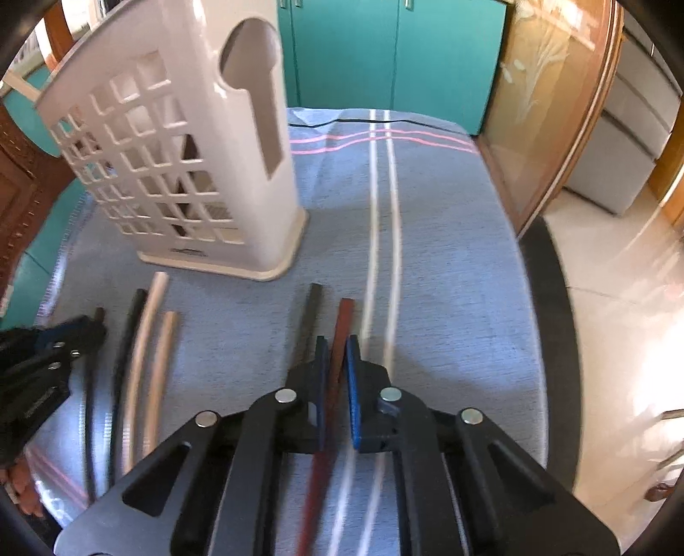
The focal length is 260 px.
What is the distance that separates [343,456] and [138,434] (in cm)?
12.2

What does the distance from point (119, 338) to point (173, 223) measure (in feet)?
0.315

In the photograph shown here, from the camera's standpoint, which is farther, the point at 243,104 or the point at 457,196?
the point at 457,196

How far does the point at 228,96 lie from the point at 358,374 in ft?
0.362

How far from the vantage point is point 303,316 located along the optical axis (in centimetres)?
13.7

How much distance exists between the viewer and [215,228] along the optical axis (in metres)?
0.119

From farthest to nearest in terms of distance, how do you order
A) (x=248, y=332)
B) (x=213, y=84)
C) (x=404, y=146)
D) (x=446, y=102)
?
(x=446, y=102), (x=404, y=146), (x=248, y=332), (x=213, y=84)

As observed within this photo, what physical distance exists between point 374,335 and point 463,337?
0.046 metres

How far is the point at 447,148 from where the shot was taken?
19.7 centimetres

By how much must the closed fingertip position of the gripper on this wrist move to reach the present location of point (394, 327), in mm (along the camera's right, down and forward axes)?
(28, -11, 1)

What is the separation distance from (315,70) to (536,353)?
123.5 centimetres

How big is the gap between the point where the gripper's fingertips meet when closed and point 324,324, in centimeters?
1.6

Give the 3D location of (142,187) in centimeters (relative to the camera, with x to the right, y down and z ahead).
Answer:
(-9.8, -4.5, 9.9)

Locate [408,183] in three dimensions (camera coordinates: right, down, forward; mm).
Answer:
(51, -68, 176)

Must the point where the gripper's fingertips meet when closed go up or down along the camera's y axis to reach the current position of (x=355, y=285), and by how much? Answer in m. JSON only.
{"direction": "up", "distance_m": 0.032}

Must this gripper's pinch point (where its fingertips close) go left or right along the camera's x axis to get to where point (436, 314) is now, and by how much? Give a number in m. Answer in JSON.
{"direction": "right", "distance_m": 0.050}

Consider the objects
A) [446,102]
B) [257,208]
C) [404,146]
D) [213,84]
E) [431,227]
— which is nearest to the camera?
[213,84]

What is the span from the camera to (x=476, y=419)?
0.205 feet

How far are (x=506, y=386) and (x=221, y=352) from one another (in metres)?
0.150

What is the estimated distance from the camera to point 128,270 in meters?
0.161

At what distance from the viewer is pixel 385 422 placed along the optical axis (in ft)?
0.234

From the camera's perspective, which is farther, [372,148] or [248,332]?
[372,148]

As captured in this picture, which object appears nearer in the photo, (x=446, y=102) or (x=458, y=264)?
(x=458, y=264)

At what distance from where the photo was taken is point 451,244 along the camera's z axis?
0.149 meters

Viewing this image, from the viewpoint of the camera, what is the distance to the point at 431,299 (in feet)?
0.441

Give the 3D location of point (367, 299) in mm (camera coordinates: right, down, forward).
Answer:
(15, 12, 140)

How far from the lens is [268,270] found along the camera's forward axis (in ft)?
0.493
